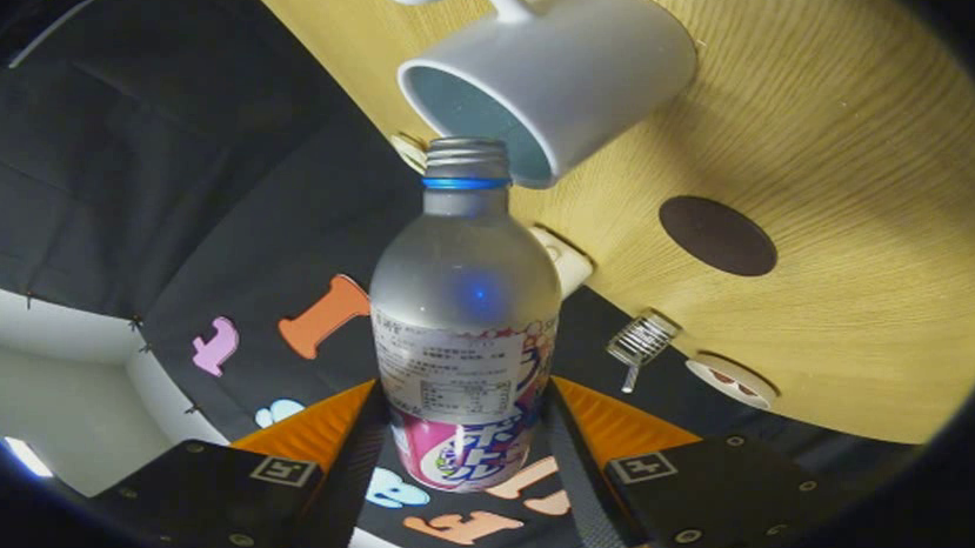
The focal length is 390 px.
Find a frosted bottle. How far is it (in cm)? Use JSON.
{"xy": [467, 308], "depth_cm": 10.0}
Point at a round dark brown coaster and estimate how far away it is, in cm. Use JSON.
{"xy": [718, 235], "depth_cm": 19.0}
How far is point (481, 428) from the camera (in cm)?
11.2
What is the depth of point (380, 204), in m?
0.77
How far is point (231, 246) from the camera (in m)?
0.79
